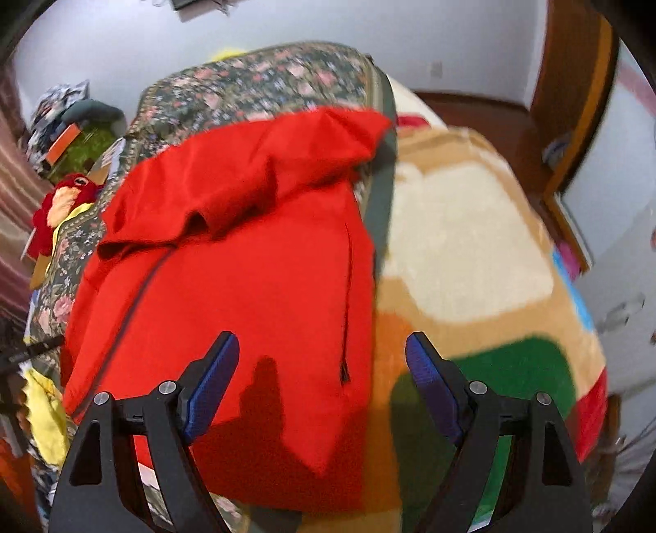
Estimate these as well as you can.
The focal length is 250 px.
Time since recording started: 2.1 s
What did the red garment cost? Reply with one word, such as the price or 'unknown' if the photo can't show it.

Unknown

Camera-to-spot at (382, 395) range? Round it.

Somewhere near 6 inches.

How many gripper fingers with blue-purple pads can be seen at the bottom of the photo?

Two

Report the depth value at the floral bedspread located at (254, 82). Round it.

I'd estimate 18 inches.

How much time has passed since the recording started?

2.1 seconds

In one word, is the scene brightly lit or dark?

Bright

